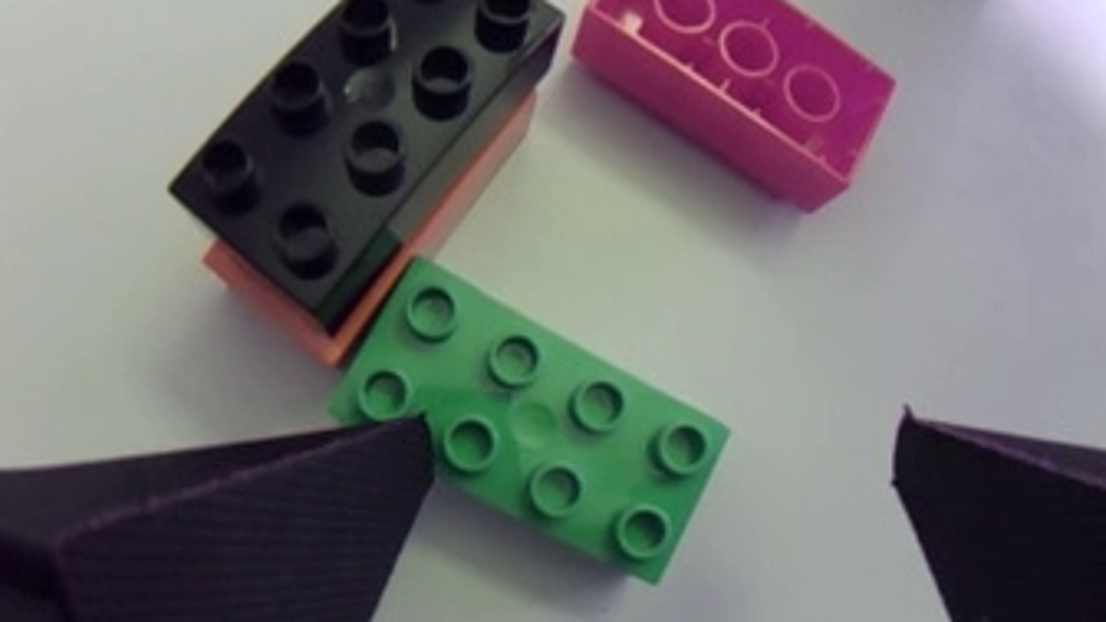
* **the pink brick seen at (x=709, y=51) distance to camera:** 6 inches
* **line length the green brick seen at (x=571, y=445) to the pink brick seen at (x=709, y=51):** 3 inches
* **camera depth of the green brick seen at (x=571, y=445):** 5 inches
